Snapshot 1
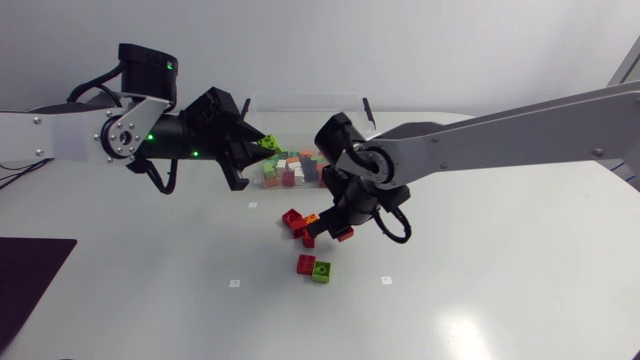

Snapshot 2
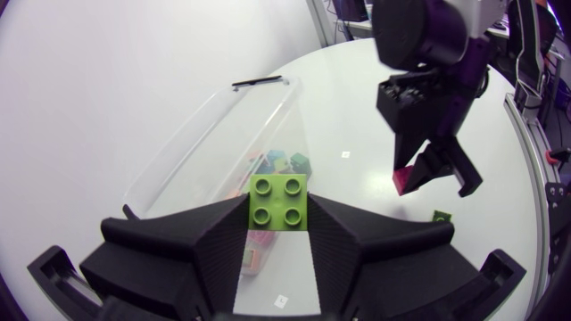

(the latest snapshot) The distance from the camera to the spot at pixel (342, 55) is 73.4 cm.
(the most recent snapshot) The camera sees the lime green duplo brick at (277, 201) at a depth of 10.0 cm.
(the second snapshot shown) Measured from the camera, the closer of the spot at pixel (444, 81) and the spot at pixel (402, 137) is the spot at pixel (444, 81).
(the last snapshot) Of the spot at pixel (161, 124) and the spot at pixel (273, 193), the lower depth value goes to the spot at pixel (273, 193).
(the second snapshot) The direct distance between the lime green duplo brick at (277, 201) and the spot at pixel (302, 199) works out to 1.2 cm.
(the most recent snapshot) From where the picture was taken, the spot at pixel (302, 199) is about 10.1 cm away.
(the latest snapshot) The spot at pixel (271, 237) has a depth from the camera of 28.4 cm.
